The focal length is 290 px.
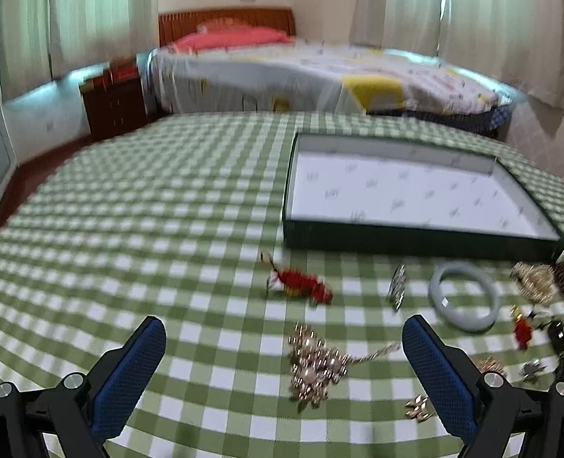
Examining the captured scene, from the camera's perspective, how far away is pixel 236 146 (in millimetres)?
433

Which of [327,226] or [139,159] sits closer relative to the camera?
[327,226]

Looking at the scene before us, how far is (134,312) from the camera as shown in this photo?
198 mm

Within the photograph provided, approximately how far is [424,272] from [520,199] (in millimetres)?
240

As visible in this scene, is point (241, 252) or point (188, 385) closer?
point (188, 385)

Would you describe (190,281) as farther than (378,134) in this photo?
No

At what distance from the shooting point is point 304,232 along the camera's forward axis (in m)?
0.24

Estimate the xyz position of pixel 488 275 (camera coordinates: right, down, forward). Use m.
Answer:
(0.197, 0.043, 0.223)

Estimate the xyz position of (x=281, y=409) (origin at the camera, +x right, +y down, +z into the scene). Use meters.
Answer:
(-0.001, 0.106, 0.146)

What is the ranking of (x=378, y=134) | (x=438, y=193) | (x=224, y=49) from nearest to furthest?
(x=438, y=193)
(x=378, y=134)
(x=224, y=49)

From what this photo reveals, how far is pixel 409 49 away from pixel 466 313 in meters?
2.03

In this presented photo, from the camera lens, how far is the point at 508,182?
33.4 centimetres

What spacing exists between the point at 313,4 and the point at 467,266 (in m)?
2.89

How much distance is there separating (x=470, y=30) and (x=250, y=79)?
145.6cm

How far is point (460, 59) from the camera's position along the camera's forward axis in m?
1.33

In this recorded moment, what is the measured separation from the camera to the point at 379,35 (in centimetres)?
171.0

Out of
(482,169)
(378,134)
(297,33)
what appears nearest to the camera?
(482,169)

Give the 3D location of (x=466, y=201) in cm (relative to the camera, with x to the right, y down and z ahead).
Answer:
(23.9, -3.8, 32.1)

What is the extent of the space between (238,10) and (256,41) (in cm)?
65.4

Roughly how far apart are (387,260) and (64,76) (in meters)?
2.52

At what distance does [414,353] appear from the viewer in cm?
9.6

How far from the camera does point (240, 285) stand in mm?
223

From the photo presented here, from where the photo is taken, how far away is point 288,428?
13.7 cm
